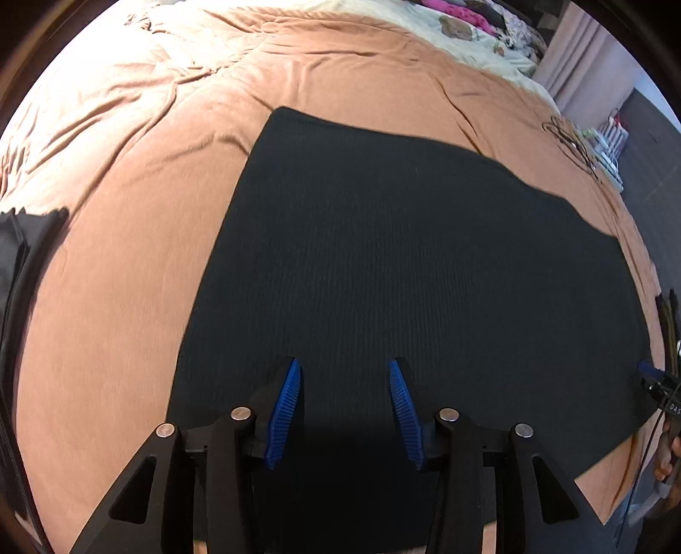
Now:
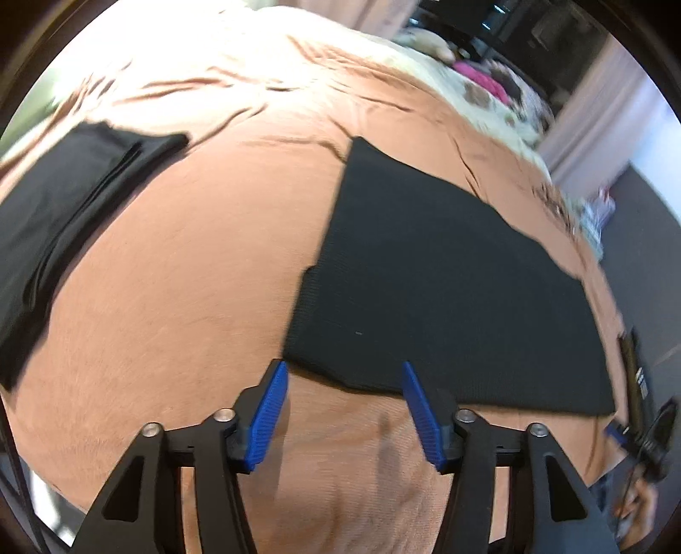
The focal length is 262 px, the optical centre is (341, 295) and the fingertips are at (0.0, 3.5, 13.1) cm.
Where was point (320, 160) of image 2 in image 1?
[213, 169]
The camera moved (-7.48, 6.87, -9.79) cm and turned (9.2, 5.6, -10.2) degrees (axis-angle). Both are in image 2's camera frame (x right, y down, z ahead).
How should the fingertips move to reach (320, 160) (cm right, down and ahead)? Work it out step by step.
In image 1: (213, 169)
Lens distortion: too large to triangulate
Depth ≈ 27.4 cm
Right of the camera ≈ -2.4 cm
Down from the camera ≈ -15.5 cm
Offset = (right, down, depth) − fingertips = (-2.4, -15.5, 27.4) − (0.0, 3.5, 13.1) = (-2.4, -19.0, 14.3) cm
Between the fingers? no
